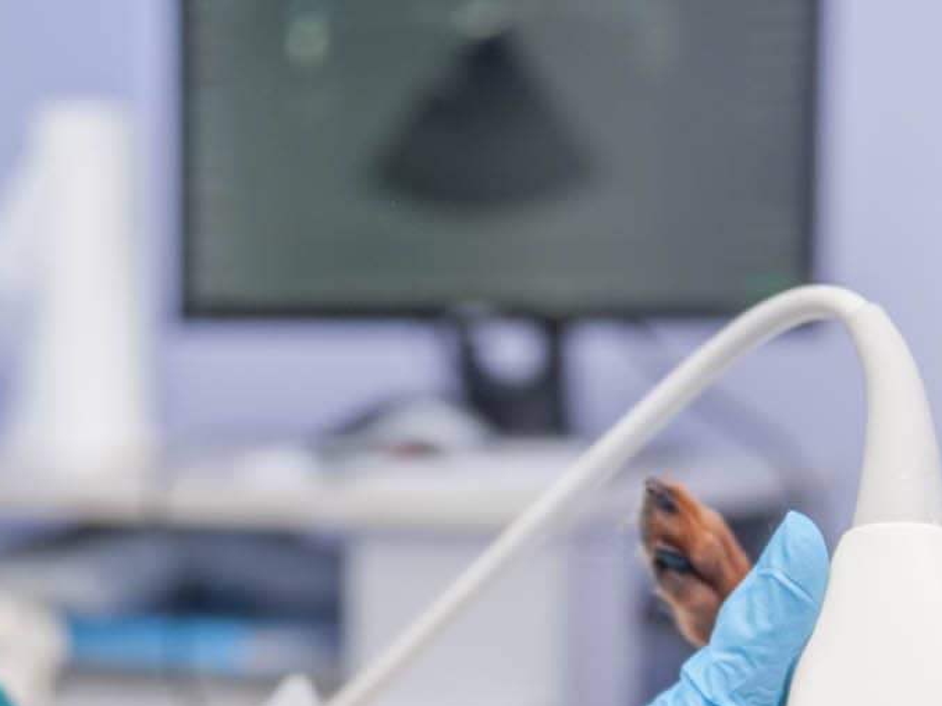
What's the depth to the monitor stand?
1.66 m.
